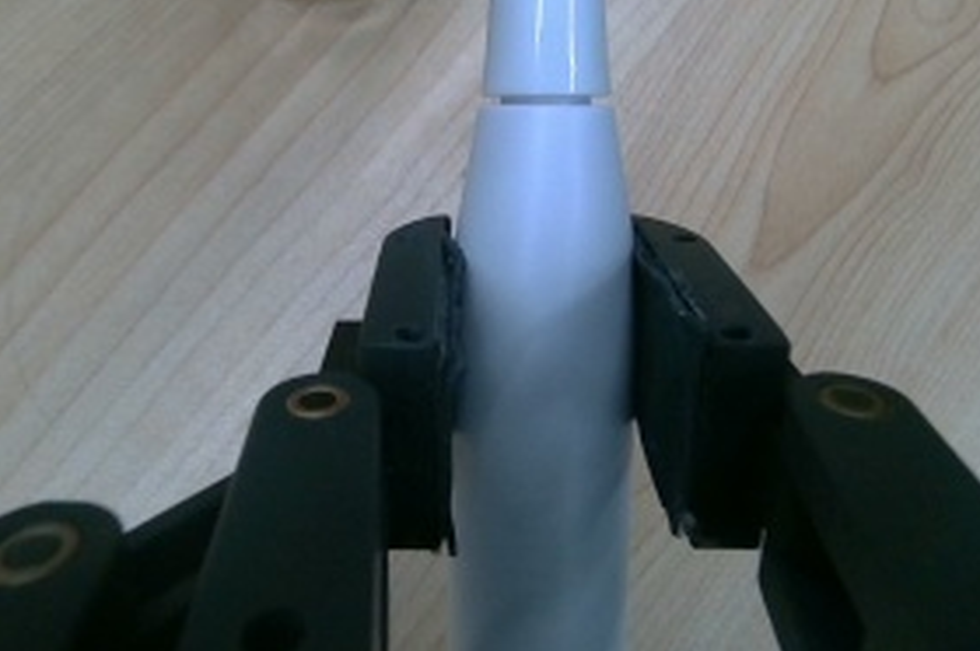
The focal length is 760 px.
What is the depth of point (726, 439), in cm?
7.5
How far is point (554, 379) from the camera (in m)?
0.090
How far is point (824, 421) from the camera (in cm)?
6.7
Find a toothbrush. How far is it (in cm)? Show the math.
Position in the image: (544, 442)
Edges: (459, 236), (631, 239)
Size in the image = √((631 - 459)² + (239 - 236)²) = 172 px
True size ≈ 2.1 cm
Depth = focal length × true size / size in the image = 760 × 2.1 / 172 = 9.3 cm
